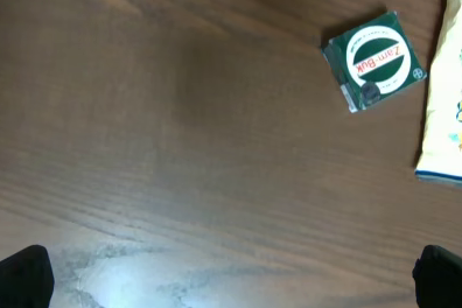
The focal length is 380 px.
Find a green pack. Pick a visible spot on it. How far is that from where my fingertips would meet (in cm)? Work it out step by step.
Where the fingertips would meet: pixel (226, 268), depth ≈ 9.5 cm
Green pack: pixel (371, 57), depth ≈ 30.5 cm
Forward = object depth - fingertip depth = 30.5 - 9.5 = 21.0 cm
Right of the fingertips ≈ 11.5 cm
Down from the fingertips ≈ -9.5 cm
Total distance = √(forward² + right² + down²) = √(21.0² + 11.5² + (-9.5)²) = 25.8 cm
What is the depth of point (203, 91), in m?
0.31
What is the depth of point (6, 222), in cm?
28.6
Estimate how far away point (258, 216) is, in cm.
31.1
